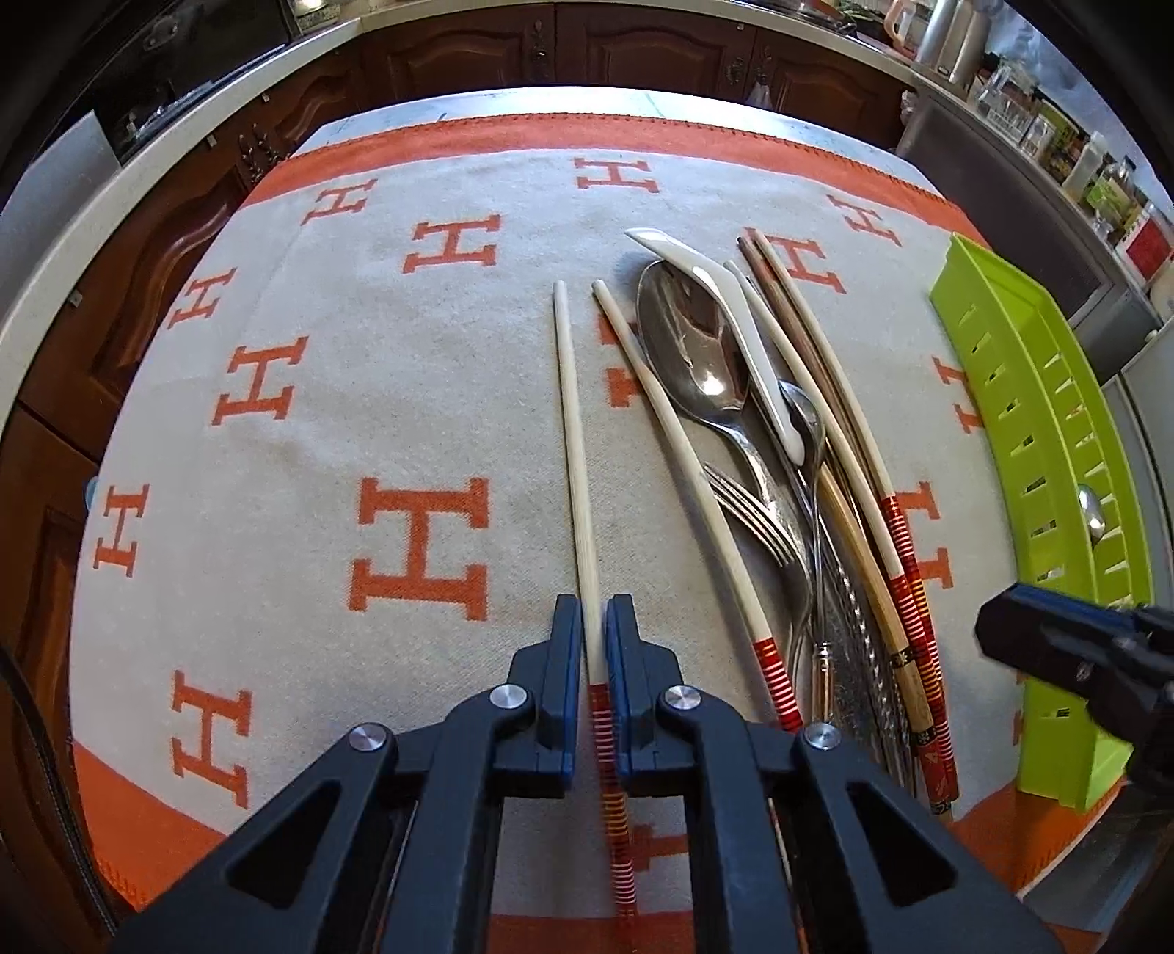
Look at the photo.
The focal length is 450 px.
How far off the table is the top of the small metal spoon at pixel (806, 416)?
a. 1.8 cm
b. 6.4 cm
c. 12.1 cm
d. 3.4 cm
a
